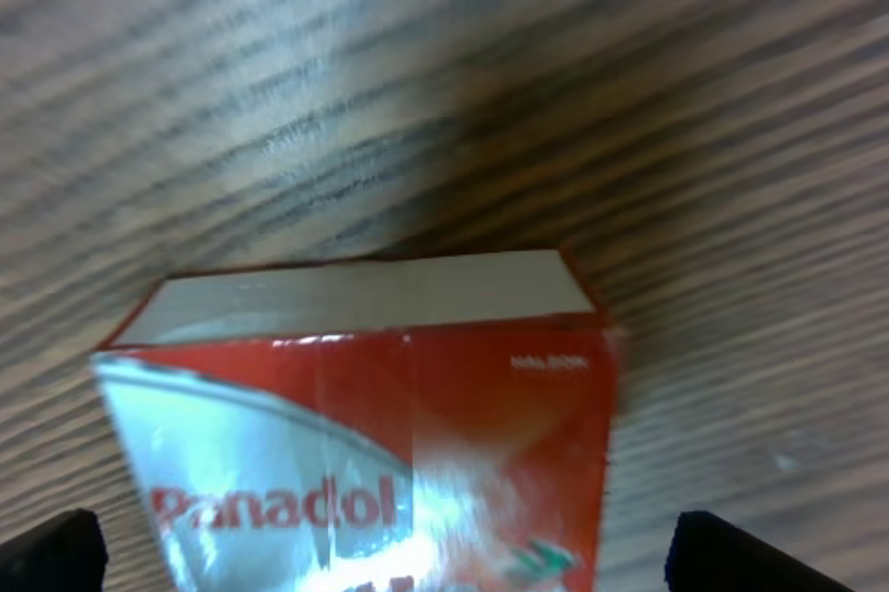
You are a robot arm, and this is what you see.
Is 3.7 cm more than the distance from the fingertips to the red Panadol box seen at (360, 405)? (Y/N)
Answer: Y.
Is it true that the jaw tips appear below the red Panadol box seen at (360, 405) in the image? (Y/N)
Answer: Y.
